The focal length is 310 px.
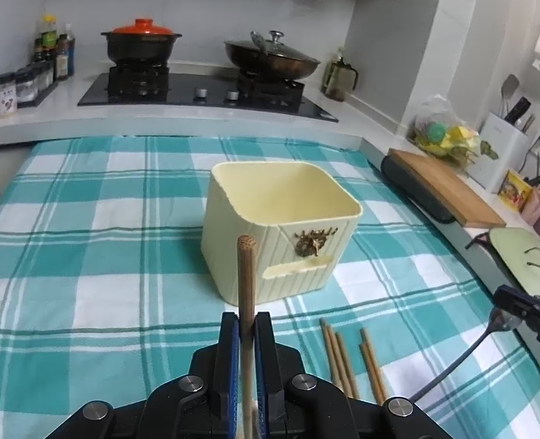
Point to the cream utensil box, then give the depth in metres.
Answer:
(281,227), 0.295 metres

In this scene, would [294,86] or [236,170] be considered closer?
[236,170]

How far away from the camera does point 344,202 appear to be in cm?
38.8

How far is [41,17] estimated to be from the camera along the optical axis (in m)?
0.681

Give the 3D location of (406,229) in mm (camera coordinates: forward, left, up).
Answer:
(598, -281, -17)

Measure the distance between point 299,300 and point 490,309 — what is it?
0.396m

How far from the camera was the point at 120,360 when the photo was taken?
258mm

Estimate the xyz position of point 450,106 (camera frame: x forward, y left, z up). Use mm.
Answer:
(910, -640, 405)

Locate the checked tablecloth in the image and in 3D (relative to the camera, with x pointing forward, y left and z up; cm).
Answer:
(70, 262), at (33.5, 25.4, -5.1)

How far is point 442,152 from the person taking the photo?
892 millimetres

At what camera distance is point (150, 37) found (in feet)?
2.324

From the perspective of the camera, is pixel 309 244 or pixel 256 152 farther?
pixel 256 152

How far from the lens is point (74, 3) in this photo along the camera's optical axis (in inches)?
29.95

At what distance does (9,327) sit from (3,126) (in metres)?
0.530

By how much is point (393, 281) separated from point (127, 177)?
48.8 cm

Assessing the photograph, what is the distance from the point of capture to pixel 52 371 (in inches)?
8.64

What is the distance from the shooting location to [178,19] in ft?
3.169

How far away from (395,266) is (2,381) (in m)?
0.569

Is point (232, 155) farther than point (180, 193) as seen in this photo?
Yes
